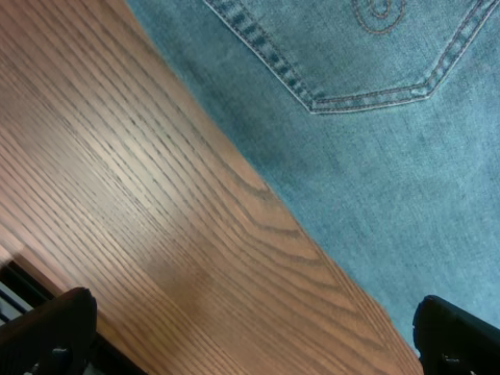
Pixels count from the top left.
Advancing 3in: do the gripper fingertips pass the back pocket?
No
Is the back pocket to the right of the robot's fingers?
Yes
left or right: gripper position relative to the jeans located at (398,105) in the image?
Left
